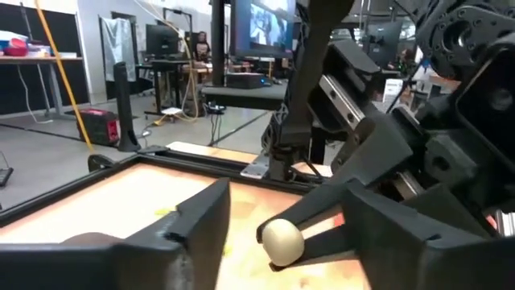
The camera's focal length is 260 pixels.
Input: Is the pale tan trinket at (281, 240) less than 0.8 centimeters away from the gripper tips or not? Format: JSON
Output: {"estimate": false}
